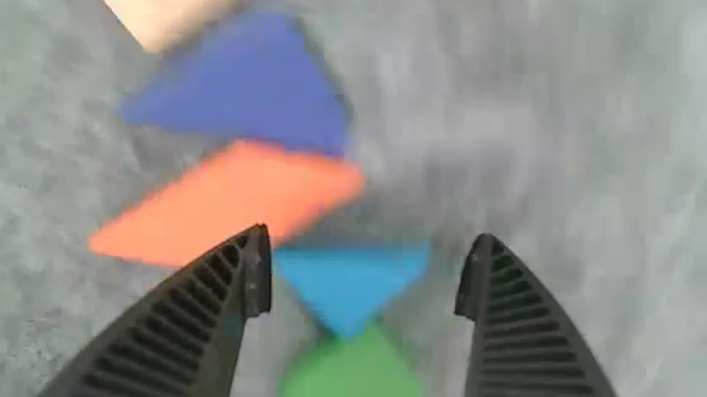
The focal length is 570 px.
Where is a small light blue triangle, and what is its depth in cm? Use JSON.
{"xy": [352, 282], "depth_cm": 17.3}
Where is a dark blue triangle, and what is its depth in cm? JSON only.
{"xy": [247, 86], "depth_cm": 15.0}
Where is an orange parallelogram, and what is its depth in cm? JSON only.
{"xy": [235, 206], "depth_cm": 15.6}
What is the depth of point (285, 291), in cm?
17.6
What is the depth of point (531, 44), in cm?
17.3
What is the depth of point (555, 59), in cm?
17.6
